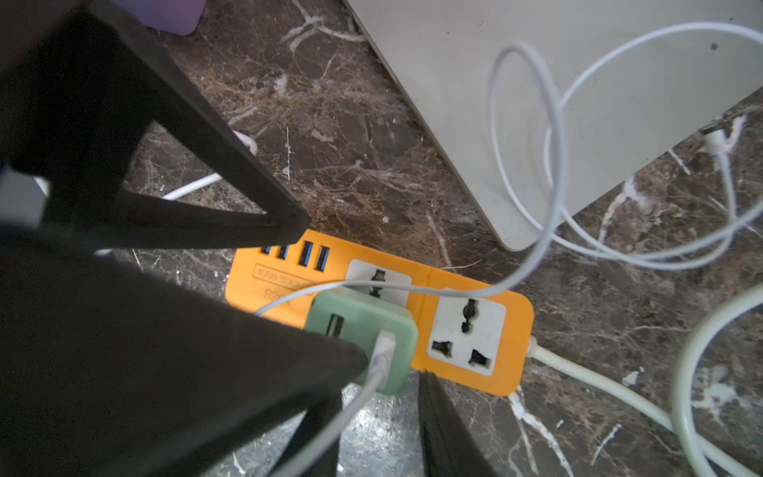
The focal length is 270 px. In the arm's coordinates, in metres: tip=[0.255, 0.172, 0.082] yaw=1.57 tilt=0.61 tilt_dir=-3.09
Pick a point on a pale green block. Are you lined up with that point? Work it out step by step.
Pale green block: pixel (369, 315)
Going straight down, the gripper lands at: (381, 389)
Gap right in the picture ~ -0.004 m
Gap up in the picture ~ 0.025 m
Picture right, in the arm's axes = (cos(yaw), sin(yaw)) = (cos(1.57), sin(1.57)) = (0.001, 1.000)
Picture up, in the arm's axes = (-sin(yaw), cos(yaw)) = (-1.000, 0.001)
Move = gap right * picture right + gap up * picture up = -0.004 * (0.001, 1.000) + 0.025 * (-1.000, 0.001) = (-0.025, -0.004) m
New position = tip + move = (0.255, 0.172) + (-0.025, -0.004) = (0.230, 0.168) m
Distance to move = sqrt((-0.025)**2 + (-0.004)**2) = 0.025 m
Lined up (within 0.02 m)? 0.025 >= 0.02, so no
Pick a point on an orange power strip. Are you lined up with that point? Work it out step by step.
Orange power strip: pixel (274, 270)
Going straight down, the gripper lands at: (381, 389)
Gap right in the picture ~ -0.060 m
Gap up in the picture ~ 0.040 m
Picture right, in the arm's axes = (cos(yaw), sin(yaw)) = (cos(1.57), sin(1.57)) = (0.001, 1.000)
Picture up, in the arm's axes = (-sin(yaw), cos(yaw)) = (-1.000, 0.001)
Move = gap right * picture right + gap up * picture up = -0.060 * (0.001, 1.000) + 0.040 * (-1.000, 0.001) = (-0.040, -0.060) m
New position = tip + move = (0.255, 0.172) + (-0.040, -0.060) = (0.215, 0.112) m
Distance to move = sqrt((-0.040)**2 + (-0.060)**2) = 0.072 m
Lined up (within 0.02 m)? 0.072 >= 0.02, so no
